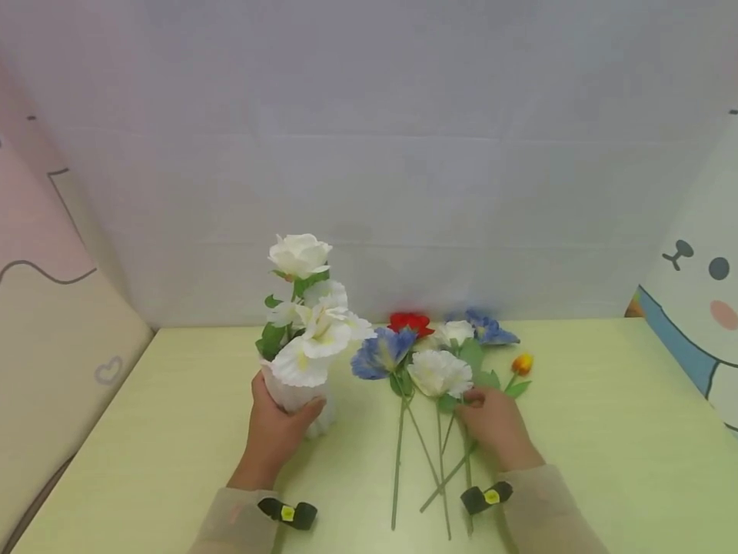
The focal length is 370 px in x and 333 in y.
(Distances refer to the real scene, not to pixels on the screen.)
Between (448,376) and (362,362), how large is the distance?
0.528 feet

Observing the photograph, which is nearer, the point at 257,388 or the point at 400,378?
the point at 257,388

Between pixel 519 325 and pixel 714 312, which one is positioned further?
pixel 519 325

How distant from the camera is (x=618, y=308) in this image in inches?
27.51

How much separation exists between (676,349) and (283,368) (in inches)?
27.01

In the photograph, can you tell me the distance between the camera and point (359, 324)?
0.471 metres

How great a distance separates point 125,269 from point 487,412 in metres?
0.669

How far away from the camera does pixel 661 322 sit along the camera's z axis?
0.654m

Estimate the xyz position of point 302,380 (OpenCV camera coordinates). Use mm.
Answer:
(-72, 126, 412)

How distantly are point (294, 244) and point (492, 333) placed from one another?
0.413m

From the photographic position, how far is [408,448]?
545mm

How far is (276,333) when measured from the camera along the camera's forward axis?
1.524 ft

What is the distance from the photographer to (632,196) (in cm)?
54.5

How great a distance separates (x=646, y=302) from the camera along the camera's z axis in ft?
2.224

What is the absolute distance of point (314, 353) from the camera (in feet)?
1.300

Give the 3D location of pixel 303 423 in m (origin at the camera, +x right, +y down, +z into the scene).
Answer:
(-0.083, 0.206, 0.478)

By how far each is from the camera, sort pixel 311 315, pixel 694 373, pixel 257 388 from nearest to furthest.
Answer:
1. pixel 311 315
2. pixel 257 388
3. pixel 694 373

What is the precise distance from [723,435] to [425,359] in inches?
18.38

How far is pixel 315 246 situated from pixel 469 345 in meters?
0.362

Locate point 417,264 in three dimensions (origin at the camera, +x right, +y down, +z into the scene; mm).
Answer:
(85, -24, 631)

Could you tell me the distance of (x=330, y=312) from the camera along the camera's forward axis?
41.2cm

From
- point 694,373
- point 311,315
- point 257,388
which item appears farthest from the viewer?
point 694,373

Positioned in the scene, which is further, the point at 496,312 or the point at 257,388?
the point at 496,312
